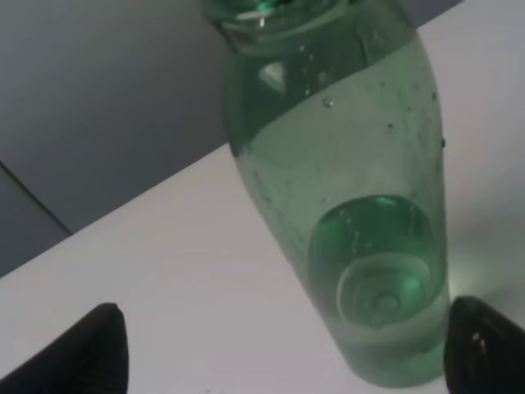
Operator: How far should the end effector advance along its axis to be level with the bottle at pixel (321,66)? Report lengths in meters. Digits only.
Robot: 0.023
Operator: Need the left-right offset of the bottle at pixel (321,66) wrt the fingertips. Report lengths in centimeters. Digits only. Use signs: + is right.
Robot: 1.0
